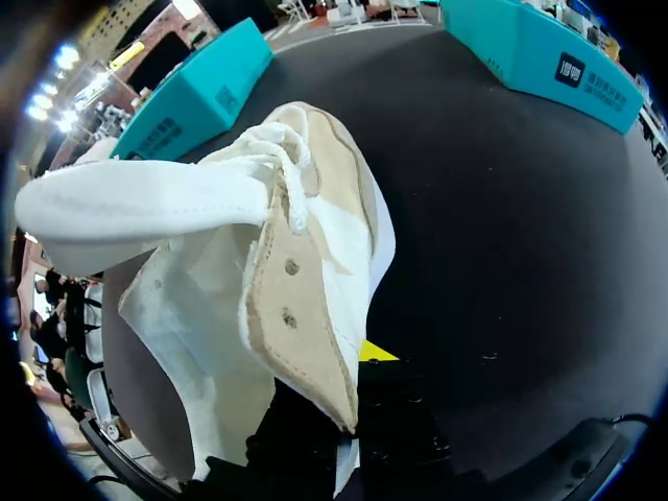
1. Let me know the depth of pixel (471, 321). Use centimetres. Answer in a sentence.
Seen from the camera, pixel (471, 321) lies at a depth of 13.0cm.
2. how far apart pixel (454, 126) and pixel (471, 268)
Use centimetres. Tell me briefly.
Straight-line distance, pixel (454, 126) to pixel (471, 268): 14.3cm.
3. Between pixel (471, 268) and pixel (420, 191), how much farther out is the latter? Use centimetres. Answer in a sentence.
Along the optical axis, pixel (420, 191) is offset behind pixel (471, 268) by 2.5cm.
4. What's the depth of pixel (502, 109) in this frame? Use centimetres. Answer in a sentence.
Along the camera's viewing axis, pixel (502, 109) is 16.5cm out.
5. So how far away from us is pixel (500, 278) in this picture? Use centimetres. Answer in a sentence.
The depth of pixel (500, 278) is 13.2cm.
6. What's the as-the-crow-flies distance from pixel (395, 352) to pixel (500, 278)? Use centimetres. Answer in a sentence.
As the crow flies, pixel (395, 352) to pixel (500, 278) is 9.3cm.
